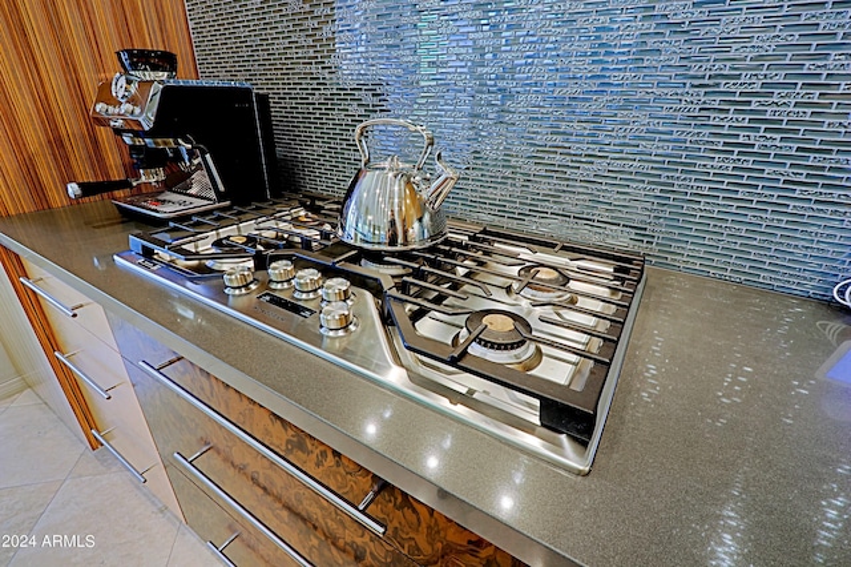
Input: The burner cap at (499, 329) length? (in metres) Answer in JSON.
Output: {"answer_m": 0.081}
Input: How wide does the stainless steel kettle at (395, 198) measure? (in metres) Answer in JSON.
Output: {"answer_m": 0.212}
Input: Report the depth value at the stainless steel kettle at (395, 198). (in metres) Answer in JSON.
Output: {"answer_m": 0.799}
